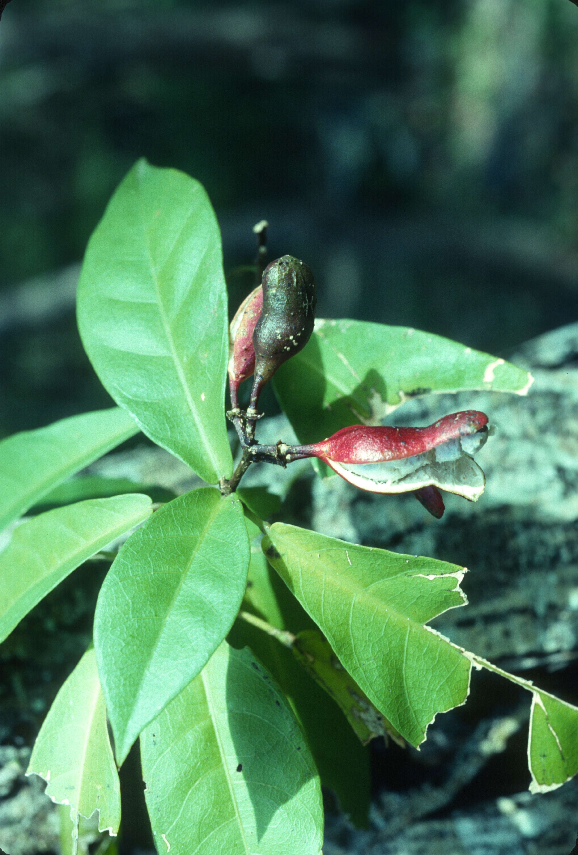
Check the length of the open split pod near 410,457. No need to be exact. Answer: 0.04m.
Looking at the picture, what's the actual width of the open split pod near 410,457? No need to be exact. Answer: 0.02m.
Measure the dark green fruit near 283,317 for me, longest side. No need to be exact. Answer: 0.04m.
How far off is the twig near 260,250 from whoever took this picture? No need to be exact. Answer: 0.25m.
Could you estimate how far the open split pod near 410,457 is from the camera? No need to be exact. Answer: 0.18m.
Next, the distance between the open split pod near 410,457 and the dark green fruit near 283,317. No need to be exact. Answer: 0.04m.
